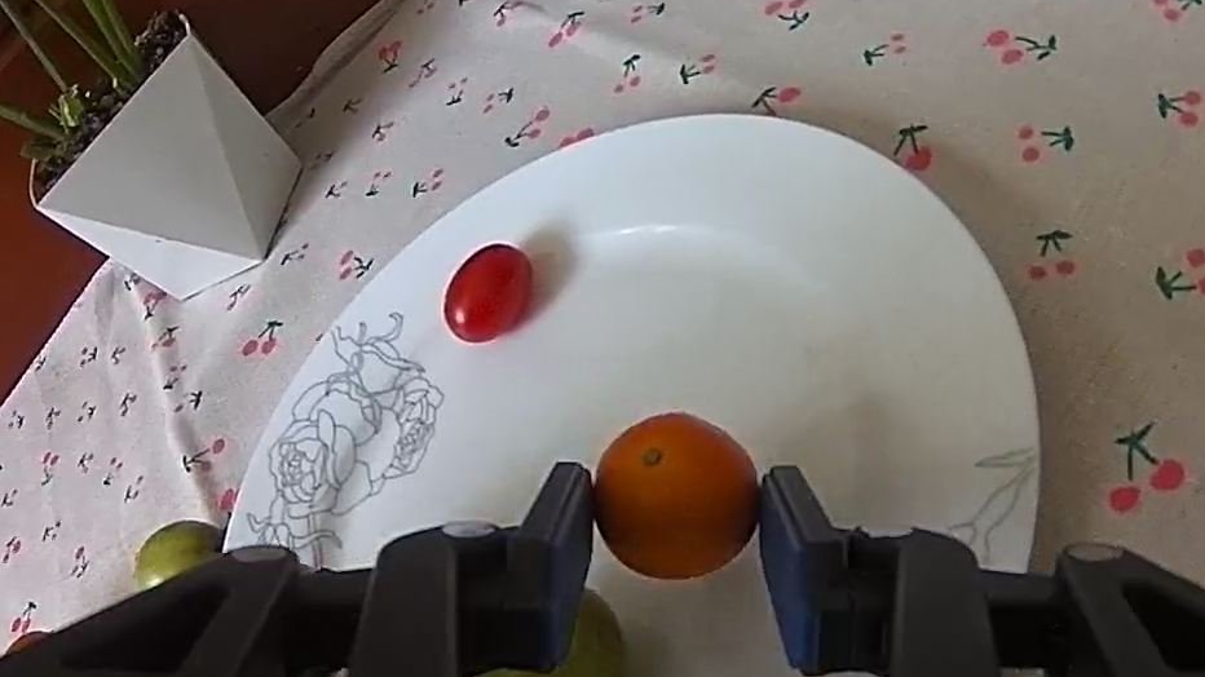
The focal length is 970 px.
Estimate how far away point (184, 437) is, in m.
0.29
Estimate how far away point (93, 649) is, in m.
0.07
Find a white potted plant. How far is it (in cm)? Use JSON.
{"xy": [148, 154], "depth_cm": 31.0}
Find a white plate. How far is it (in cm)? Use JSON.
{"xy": [758, 275], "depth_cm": 21.8}
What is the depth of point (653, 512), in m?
0.14
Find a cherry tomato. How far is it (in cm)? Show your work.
Location: (491, 287)
Edge pixels: (488, 246), (488, 340)
Apparent span = 340 - 246 = 94 px
Physical span: about 2.4 cm
Depth = focal length * physical span / apparent span = 970 * 2.4 / 94 = 24.8 cm
